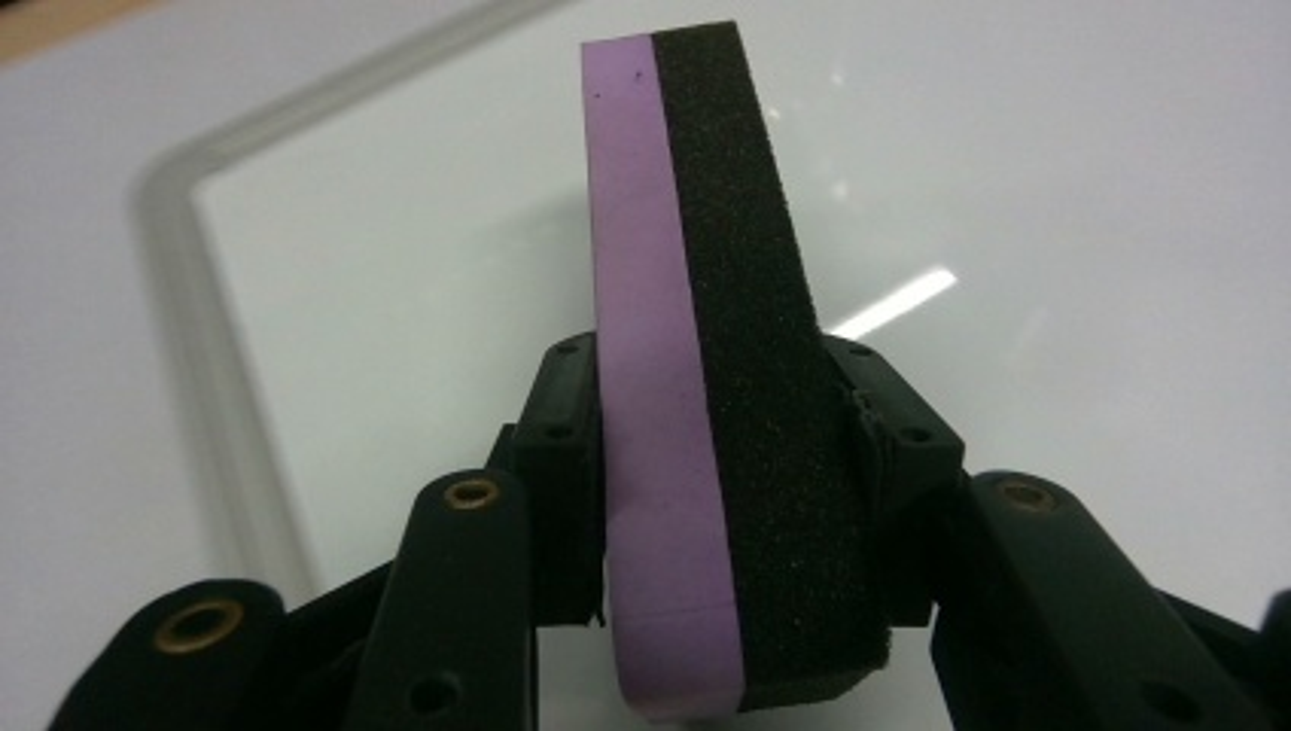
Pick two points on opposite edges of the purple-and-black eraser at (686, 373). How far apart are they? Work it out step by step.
Actual span ≈ 3.0 cm
Endpoints: (600, 387), (826, 353)
Apparent span = √((826 − 600)² + (387 − 353)²) = 229 px
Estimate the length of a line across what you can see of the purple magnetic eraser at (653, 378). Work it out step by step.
Actual span ≈ 1.3 cm
Endpoints: (601, 384), (700, 373)
Apparent span = √((700 − 601)² + (384 − 373)²) = 100 px
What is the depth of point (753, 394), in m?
0.086
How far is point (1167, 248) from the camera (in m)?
0.143
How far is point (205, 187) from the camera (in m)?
0.192
